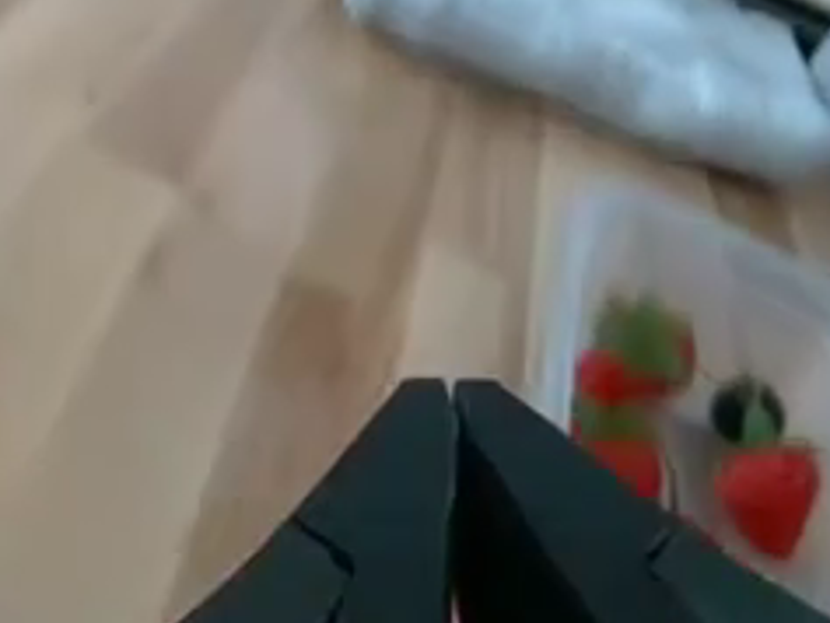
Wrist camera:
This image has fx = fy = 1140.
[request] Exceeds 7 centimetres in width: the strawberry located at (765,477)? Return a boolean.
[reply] false
